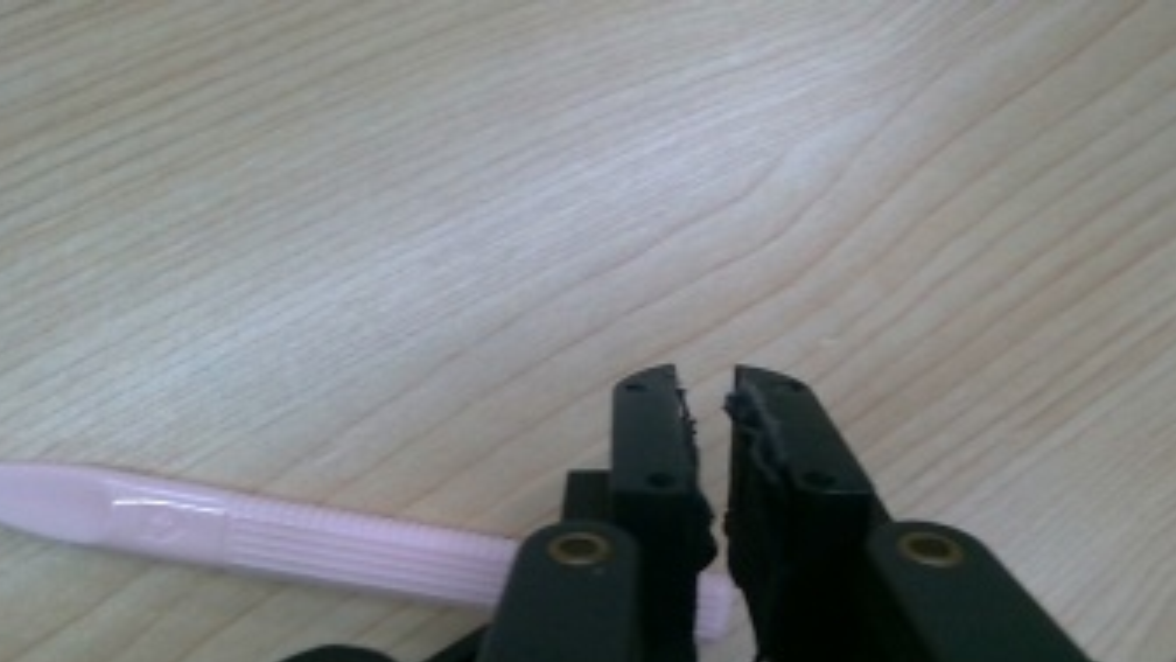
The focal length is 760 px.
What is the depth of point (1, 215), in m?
0.120
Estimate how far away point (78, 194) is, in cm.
12.2
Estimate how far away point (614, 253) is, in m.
0.139
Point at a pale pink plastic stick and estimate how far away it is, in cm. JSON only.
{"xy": [239, 527], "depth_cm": 12.5}
